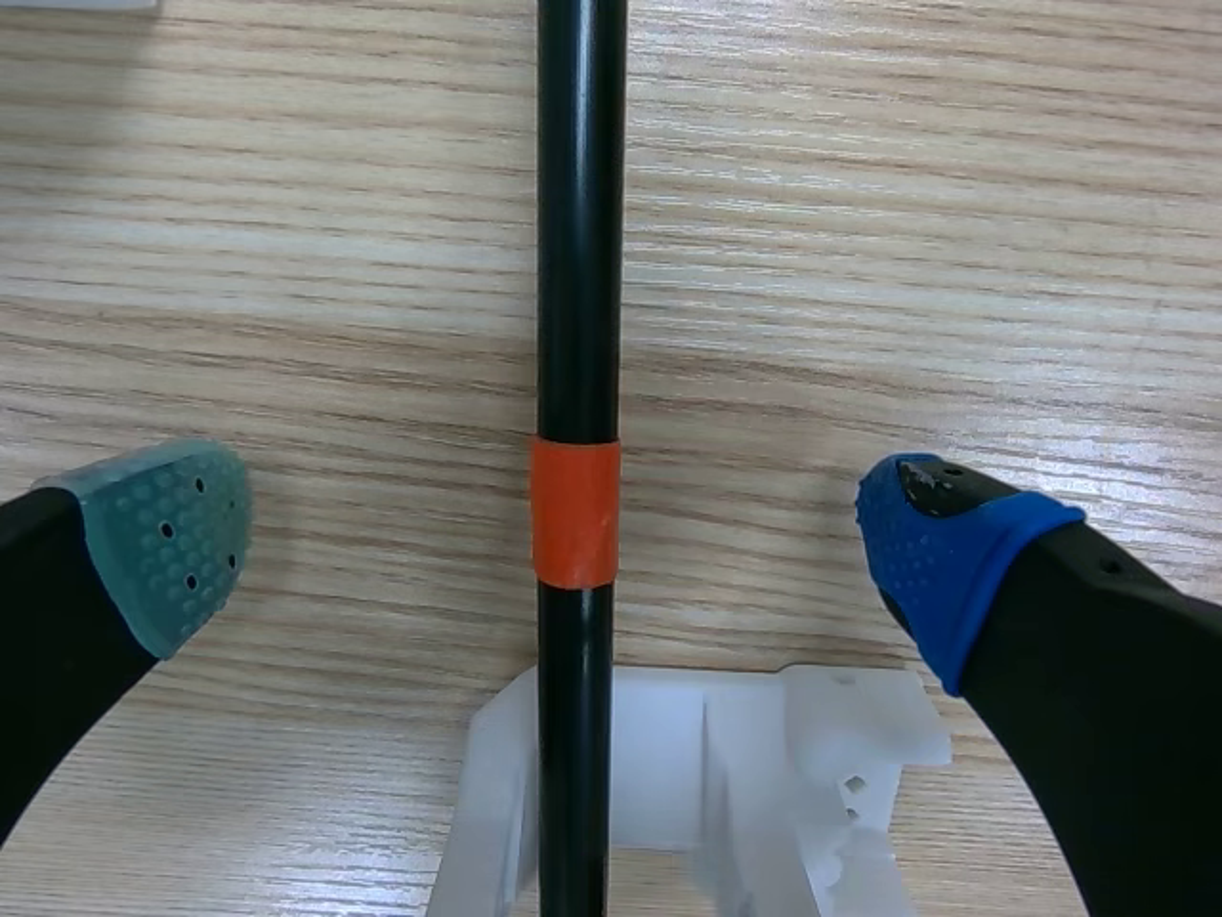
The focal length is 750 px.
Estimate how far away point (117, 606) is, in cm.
8.8
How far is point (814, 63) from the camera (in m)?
0.11
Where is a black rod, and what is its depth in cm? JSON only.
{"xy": [577, 383], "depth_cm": 10.4}
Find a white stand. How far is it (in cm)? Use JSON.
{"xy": [745, 784], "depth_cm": 12.6}
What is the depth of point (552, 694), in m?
0.12
